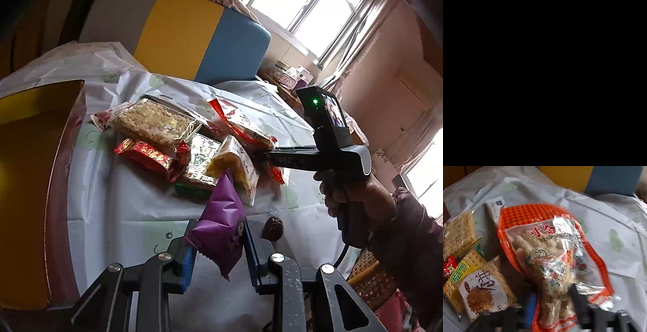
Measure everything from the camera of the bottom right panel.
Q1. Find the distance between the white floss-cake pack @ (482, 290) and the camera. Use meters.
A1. Estimated at 0.092 m.

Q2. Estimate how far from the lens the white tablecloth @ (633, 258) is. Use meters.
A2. Around 0.179 m.

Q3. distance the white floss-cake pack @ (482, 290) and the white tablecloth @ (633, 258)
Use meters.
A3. The distance is about 0.285 m.

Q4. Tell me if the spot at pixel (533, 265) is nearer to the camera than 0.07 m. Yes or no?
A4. No

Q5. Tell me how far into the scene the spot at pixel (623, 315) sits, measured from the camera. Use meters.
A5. It's 0.053 m away.

